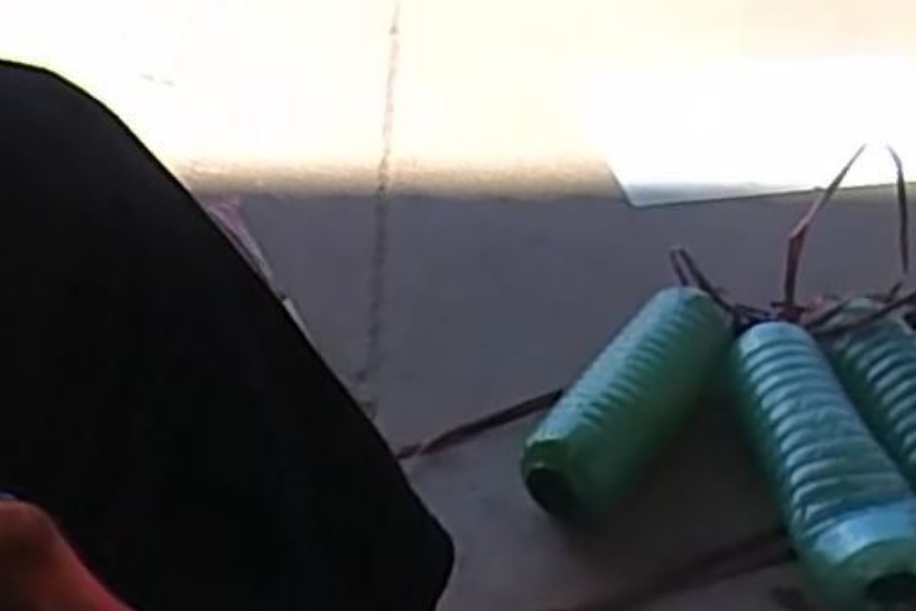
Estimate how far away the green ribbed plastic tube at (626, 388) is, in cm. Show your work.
Edges: (718, 304), (539, 506)
Physical size ≈ 19.3 cm
Size in the image = √((718 - 539)² + (506 - 304)²) = 270 px
Focal length ≈ 1150 px
Distance = focal length · physical size / size in the image = 1150 · 19.3 / 270 = 82.2 cm
